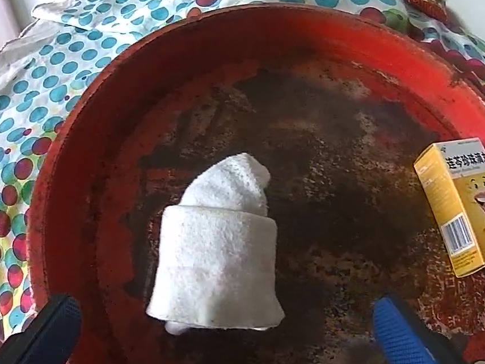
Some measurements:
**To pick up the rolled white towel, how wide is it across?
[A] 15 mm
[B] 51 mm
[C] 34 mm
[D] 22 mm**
B

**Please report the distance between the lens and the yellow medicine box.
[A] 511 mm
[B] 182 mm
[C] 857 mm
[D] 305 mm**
B

